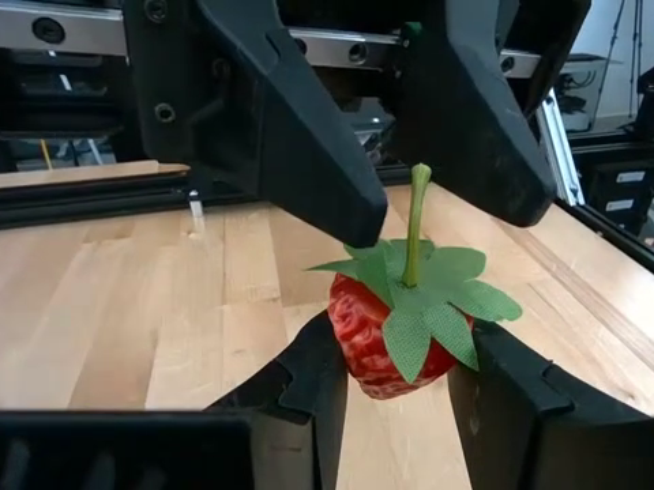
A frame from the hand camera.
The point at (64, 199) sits 52 centimetres from the camera.
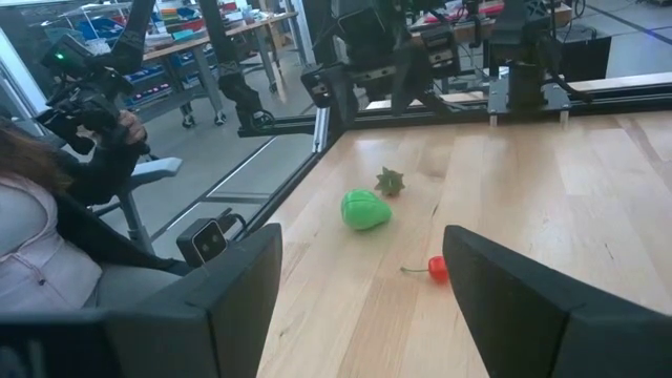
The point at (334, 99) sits 41 centimetres from the camera.
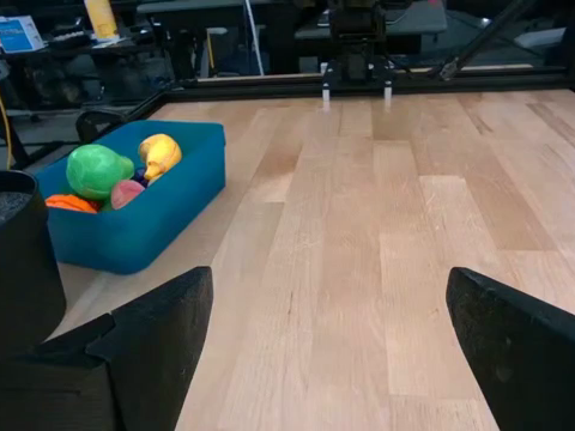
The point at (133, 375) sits 7 centimetres from the camera.
